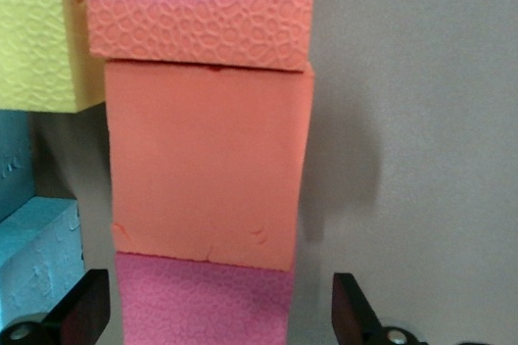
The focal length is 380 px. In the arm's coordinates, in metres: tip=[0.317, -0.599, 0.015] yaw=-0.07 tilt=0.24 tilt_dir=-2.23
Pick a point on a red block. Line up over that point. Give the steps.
Red block: at (209, 320)
Spot straight below the gripper: (222, 292)
Gap right in the picture: about 0.003 m
Gap up in the picture: about 0.014 m (measured parallel to the ground, though from here the point appears below the landing spot)
Picture right, in the arm's axes = (cos(yaw), sin(yaw)) = (cos(-0.07), sin(-0.07)) = (0.998, -0.070)
Picture up, in the arm's axes = (-sin(yaw), cos(yaw)) = (0.070, 0.998)
Move = gap right * picture right + gap up * picture up = 0.003 * (0.998, -0.070) + 0.014 * (0.070, 0.998) = (0.004, 0.014) m
New position = tip + move = (0.317, -0.599) + (0.004, 0.014) = (0.321, -0.585) m
Length of the move = sqrt(0.004^2 + 0.014^2) = 0.015 m
Already lined up (within 0.02 m)? 0.015 < 0.02, so yes
